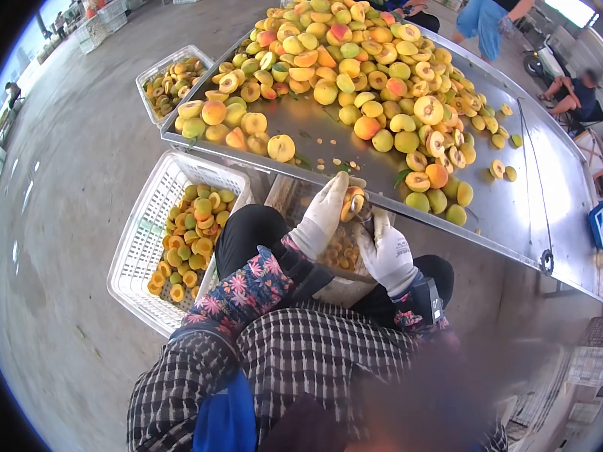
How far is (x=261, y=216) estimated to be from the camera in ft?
1.447

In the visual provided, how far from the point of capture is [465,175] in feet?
1.785

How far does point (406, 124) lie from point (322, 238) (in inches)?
14.86

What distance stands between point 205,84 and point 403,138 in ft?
1.906

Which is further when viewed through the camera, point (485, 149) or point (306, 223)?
point (485, 149)

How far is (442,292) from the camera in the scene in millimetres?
416

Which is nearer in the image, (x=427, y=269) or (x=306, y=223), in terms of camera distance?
(x=306, y=223)

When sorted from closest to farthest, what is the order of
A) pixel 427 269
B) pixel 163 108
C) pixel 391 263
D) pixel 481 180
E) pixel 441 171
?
pixel 391 263
pixel 427 269
pixel 441 171
pixel 481 180
pixel 163 108

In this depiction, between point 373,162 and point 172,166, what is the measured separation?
0.670 metres

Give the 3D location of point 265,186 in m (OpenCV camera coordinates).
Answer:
(-0.113, -0.124, 0.714)

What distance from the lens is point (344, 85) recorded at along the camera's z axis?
0.516 metres

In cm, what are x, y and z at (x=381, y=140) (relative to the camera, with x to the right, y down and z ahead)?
(19.4, -21.2, 52.3)

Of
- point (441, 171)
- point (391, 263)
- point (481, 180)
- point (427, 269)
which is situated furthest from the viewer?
point (481, 180)

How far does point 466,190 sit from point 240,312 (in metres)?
0.567

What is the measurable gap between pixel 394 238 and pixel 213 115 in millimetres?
457

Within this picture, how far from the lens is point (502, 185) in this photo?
54.1 cm

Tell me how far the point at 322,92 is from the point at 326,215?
397 mm

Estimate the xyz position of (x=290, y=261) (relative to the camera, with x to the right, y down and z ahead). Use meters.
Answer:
(-0.016, 0.051, 0.331)

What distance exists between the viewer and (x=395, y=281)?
0.333 metres

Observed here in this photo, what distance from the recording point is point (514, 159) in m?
0.575

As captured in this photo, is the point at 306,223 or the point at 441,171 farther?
the point at 441,171

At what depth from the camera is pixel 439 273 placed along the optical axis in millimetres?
421

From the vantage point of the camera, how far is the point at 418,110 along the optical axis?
486 mm
